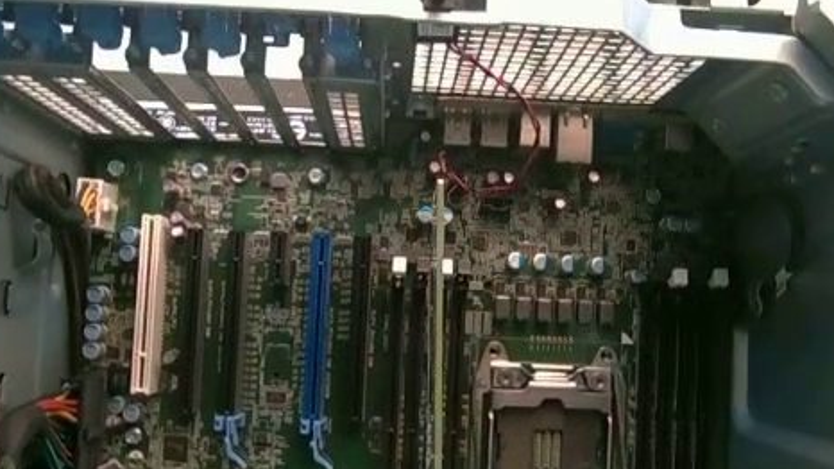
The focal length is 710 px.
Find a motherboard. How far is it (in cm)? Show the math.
Location: (267, 324)
Edge pixels: (108, 410), (707, 390)
Span in pixels = sqrt((707 - 108)**2 + (410 - 390)**2) = 599 px
Physical span ~ 29.6 cm
Depth = focal length * physical span / span in pixels = 710 * 29.6 / 599 = 35.1 cm
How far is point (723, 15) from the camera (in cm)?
22.7
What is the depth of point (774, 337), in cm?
32.4
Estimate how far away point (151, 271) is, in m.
0.34
